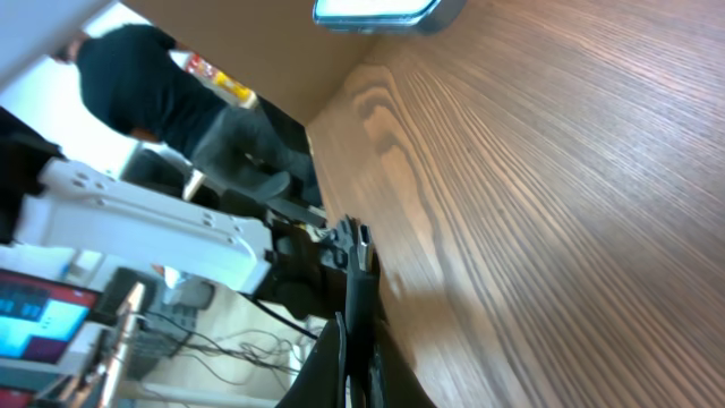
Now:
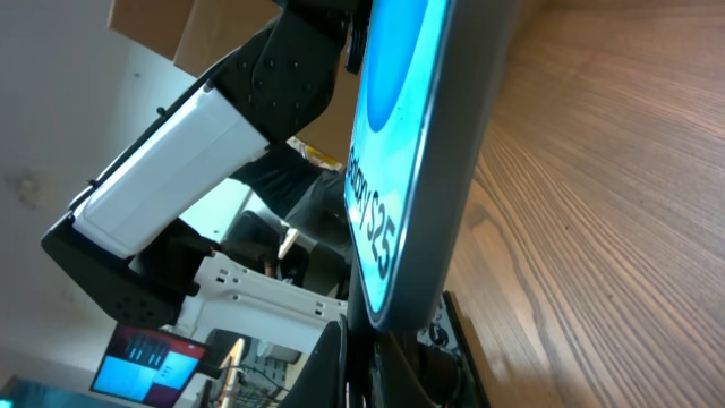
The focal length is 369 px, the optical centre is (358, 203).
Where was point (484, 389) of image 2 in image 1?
[383, 306]
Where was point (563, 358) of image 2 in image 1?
[456, 271]
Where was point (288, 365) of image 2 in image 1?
[198, 311]
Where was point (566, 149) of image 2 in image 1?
[474, 74]
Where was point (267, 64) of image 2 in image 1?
moved
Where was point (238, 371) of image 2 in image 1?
[138, 317]
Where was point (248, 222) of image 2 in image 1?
[147, 161]
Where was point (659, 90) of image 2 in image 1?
[561, 16]
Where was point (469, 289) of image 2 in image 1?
[374, 214]
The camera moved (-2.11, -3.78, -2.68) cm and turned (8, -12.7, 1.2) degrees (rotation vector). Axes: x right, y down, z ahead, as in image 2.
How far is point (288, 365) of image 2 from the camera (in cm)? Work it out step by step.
Match in image 1: (198, 311)
Lens distortion: small
With the camera's turn undone = (198, 311) rotated by (-8, 12.7, -1.2) degrees = (285, 363)
Shift in x = 285 - 288 = -3 px, too small to triangulate
Depth by eye ≈ 315.8 cm
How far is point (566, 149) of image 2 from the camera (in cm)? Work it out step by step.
Match in image 1: (474, 74)
Lens distortion: small
With the camera's turn undone = (474, 74) rotated by (-8, 12.7, -1.2) degrees = (563, 117)
Shift in y = 117 - 149 = -32 px
Pixels from centre = 117 - 203 = -86 px
Depth = (focal length · move down - pixels from centre · move ahead) / shift = (369 · (-3.78) - (-86) · (-2.68)) / (-32) = (-1394.82 - 230.48) / (-32) = -1625.3 / (-32) = 50.8 cm
